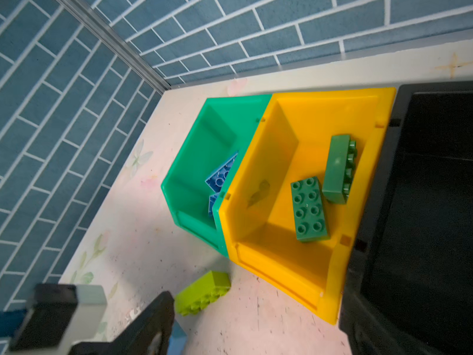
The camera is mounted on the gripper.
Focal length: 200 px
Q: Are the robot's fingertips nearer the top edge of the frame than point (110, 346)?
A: Yes.
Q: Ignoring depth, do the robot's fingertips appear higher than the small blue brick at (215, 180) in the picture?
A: No.
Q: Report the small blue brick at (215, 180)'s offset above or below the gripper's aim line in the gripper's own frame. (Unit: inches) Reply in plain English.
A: For the arm to point straight at the small blue brick at (215, 180), its up/down shift in gripper coordinates is 1.7 in down.
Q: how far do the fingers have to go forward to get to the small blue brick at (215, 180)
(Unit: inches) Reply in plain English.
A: Projected onto the approach axis, the distance from the fingertips to the small blue brick at (215, 180) comes to 8.4 in.
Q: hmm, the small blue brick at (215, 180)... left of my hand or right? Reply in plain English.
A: To line up with the small blue brick at (215, 180), the gripper must shift left.
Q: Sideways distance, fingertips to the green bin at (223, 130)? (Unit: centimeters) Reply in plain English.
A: The lateral move that lines the hand up with the green bin at (223, 130) is 4.7 cm to the left.
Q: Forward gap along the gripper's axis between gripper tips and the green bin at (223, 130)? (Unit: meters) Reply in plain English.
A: The axial distance from the jaws to the green bin at (223, 130) is 0.269 m.
